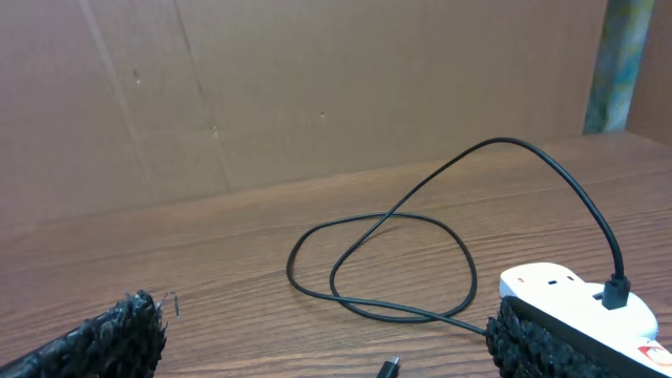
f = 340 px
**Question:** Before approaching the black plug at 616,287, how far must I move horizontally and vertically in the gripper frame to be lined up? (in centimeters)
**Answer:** right 12.5, down 3.0

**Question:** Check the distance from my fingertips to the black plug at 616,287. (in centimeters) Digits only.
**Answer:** 13.6

